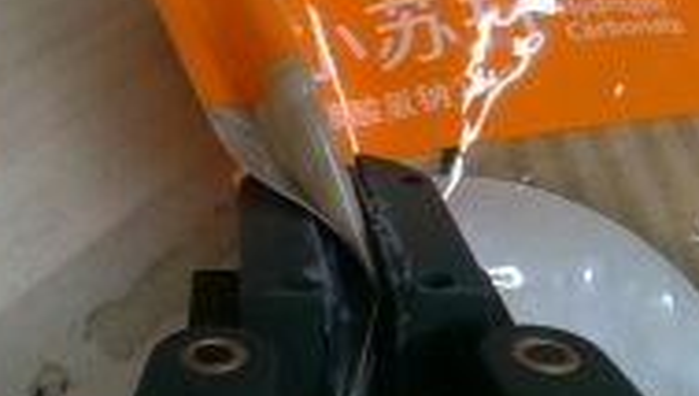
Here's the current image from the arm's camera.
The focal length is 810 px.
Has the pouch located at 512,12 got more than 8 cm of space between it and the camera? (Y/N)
Y.

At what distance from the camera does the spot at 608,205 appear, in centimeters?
10.4 cm.

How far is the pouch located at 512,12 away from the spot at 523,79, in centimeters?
1.1 cm.

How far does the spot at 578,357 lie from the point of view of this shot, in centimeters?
7.5 cm.

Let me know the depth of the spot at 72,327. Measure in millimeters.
110 mm.

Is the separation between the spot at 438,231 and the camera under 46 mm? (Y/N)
N.

